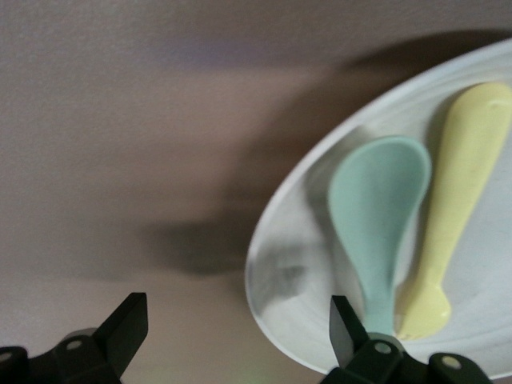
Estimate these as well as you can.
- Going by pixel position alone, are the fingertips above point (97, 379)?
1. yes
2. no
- 1
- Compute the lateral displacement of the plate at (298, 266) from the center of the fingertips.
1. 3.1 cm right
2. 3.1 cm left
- 1
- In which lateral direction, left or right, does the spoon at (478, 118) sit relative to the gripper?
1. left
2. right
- 2
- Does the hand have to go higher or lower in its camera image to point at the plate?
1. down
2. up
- 2
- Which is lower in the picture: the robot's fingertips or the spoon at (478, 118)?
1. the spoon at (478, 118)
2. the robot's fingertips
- 2
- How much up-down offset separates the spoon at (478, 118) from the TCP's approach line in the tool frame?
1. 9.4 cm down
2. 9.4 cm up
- 2
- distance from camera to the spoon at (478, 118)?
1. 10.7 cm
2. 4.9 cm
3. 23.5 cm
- 1
